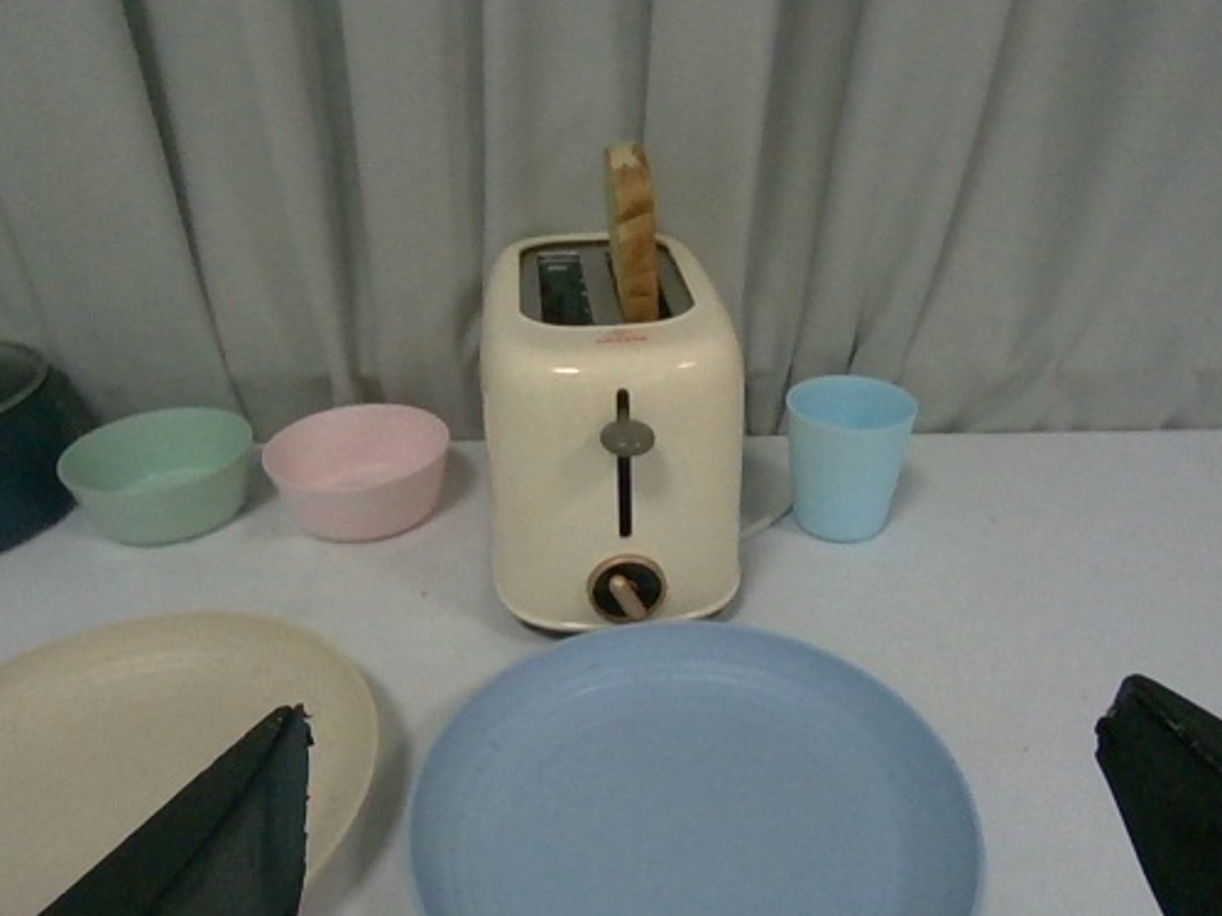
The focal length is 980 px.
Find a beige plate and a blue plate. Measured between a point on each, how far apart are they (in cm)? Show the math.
Beige plate: pixel (47, 777), depth ≈ 43.9 cm
Blue plate: pixel (701, 836), depth ≈ 40.6 cm
Gap in the image plane ≈ 29.3 cm
Depth gap = 43.9 - 40.6 = 3.3 cm
Distance = sqrt(gap in the image plane^2 + depth gap^2) = sqrt(29.3^2 + 3.3^2) = 29.5 cm
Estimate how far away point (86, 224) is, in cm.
62.4
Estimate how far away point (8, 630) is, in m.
0.550
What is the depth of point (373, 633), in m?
0.541
